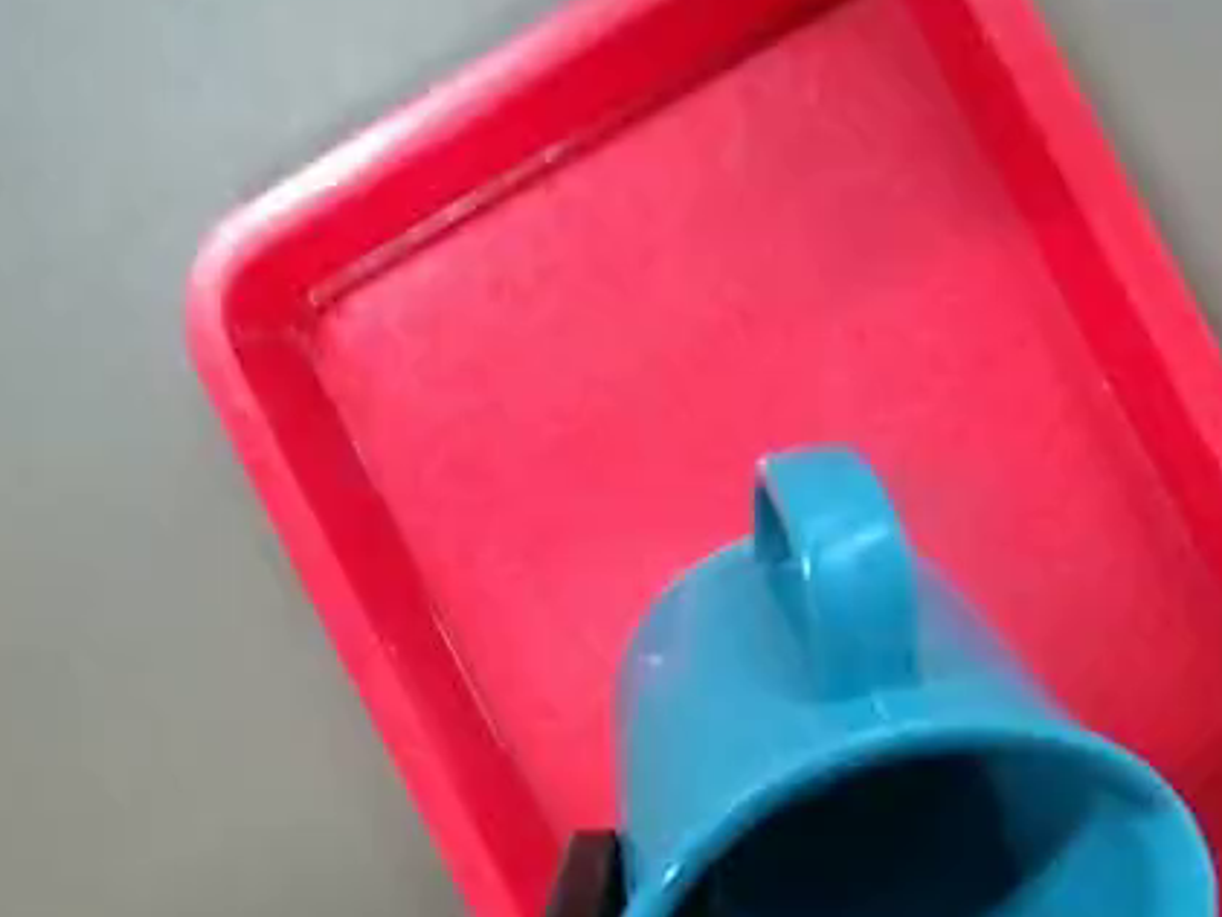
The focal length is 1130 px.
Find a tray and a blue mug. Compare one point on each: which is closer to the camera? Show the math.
Tray: pixel (788, 190), depth ~ 34.3 cm
Blue mug: pixel (970, 872), depth ~ 17.6 cm
Depths: 17.6 < 34.3
Closer to the camera: blue mug
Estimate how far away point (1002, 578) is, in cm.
33.9
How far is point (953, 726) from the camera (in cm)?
12.0
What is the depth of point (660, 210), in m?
0.350
